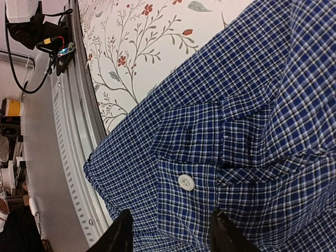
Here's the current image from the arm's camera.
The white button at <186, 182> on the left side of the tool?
No.

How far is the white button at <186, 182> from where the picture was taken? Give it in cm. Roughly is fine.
Estimated at 11 centimeters.

